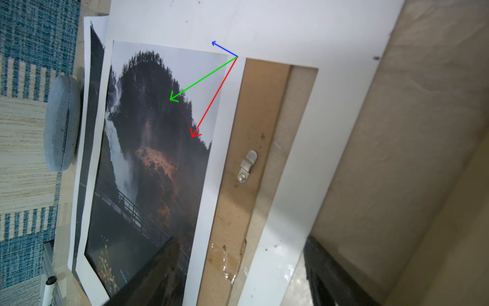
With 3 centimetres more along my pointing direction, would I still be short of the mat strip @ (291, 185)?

no

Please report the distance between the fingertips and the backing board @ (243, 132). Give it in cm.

7 centimetres

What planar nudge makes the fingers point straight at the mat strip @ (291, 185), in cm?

right: 3 centimetres; up: 2 centimetres

